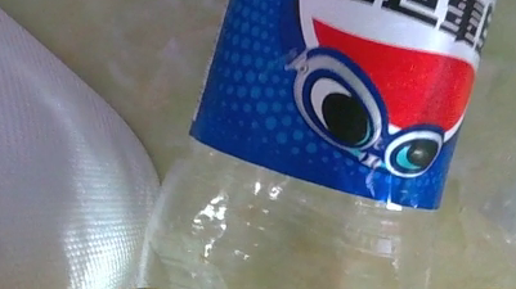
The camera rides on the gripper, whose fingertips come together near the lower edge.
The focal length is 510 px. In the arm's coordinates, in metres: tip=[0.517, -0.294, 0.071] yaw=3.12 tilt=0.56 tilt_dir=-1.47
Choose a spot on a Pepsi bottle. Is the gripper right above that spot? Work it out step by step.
Pepsi bottle: at (358, 179)
Spot straight below the gripper: (329, 235)
Gap right in the picture ≈ 0.008 m
Gap up in the picture ≈ 0.019 m
Picture right, in the arm's axes = (cos(yaw), sin(yaw)) = (cos(3.12), sin(3.12)) = (-1.000, 0.022)
Picture up, in the arm's axes = (-sin(yaw), cos(yaw)) = (-0.022, -1.000)
Move = gap right × picture right + gap up × picture up = 0.008 × (-1.000, 0.022) + 0.019 × (-0.022, -1.000) = (-0.008, -0.019) m
Target = tip + move = (0.517, -0.294) + (-0.008, -0.019) = (0.509, -0.313) m
Length of the move = √((-0.008)² + (-0.019)²) = 0.021 m
Lined up (within 0.02 m)? 0.021 ≥ 0.02, so no
